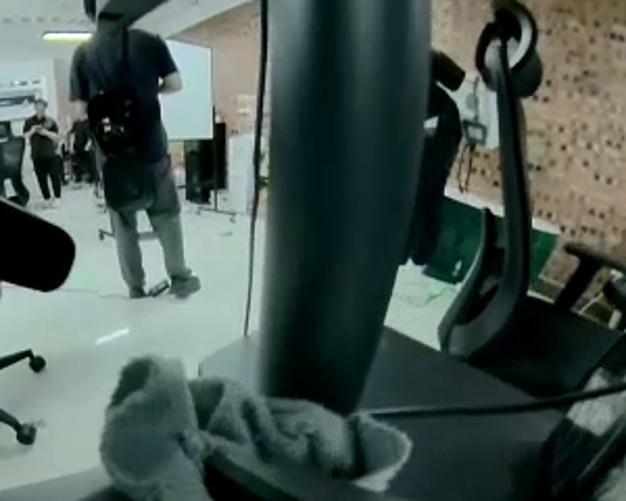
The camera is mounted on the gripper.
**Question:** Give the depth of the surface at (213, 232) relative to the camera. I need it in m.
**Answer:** approx. 2.838m

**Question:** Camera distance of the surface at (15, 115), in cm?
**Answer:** approx. 330.2cm

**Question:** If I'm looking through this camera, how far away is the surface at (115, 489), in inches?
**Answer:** approx. 2.1in

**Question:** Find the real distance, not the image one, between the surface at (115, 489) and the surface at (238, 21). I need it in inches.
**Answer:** approx. 172.3in

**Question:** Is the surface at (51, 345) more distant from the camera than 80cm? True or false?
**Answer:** true

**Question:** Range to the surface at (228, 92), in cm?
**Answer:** approx. 347.2cm

